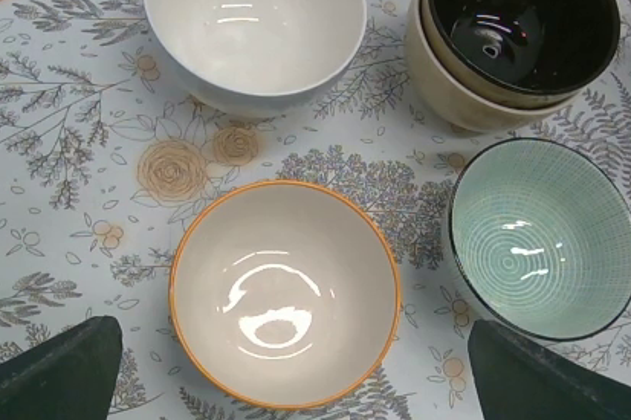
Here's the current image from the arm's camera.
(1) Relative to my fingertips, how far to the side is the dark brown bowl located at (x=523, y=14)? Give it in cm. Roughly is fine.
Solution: Estimate: 14 centimetres to the right.
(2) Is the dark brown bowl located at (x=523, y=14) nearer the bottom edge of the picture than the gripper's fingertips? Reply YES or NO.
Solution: NO.
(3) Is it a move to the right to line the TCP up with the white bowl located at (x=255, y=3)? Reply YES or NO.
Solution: NO
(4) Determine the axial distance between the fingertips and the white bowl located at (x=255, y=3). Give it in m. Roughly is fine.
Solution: 0.26 metres from the fingertips.
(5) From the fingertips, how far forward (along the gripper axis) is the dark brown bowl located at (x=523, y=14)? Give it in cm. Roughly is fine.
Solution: Still 27 centimetres.
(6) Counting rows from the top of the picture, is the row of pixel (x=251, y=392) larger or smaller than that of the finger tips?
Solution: The row number is larger for pixel (x=251, y=392).
